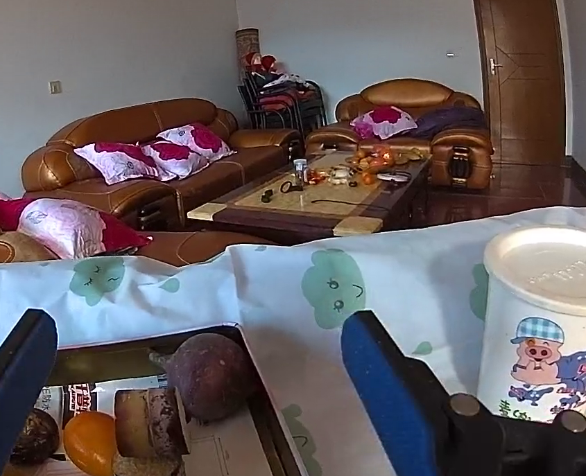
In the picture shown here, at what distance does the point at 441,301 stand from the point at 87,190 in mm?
2167

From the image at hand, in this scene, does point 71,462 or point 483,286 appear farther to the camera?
point 483,286

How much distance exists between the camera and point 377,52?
3959 mm

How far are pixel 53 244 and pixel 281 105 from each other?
3.111 meters

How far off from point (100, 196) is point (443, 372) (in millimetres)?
2033

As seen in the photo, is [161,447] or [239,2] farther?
[239,2]

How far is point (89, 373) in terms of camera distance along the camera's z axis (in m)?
0.243

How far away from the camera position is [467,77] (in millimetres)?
3740

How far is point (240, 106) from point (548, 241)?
4.461 m

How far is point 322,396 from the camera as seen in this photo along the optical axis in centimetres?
25.4

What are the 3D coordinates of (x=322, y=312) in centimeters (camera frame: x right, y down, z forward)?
(2.1, 5.0, 28.6)

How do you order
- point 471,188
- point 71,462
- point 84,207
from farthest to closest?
point 471,188
point 84,207
point 71,462

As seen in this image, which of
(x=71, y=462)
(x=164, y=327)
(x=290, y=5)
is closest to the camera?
(x=71, y=462)

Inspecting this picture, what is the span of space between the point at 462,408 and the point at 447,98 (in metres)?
3.924

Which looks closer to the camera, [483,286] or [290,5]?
[483,286]

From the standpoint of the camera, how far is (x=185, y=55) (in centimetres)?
362.4

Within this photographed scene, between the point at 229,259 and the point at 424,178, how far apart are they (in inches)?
82.06

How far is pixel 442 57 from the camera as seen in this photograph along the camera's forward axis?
376.0 centimetres

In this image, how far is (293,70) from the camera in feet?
14.230

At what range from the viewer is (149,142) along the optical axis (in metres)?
2.859

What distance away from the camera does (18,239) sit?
1033mm

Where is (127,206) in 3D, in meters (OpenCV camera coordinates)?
(-0.802, -0.148, 1.968)

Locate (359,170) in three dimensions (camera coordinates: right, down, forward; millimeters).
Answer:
(335, -323, 2075)
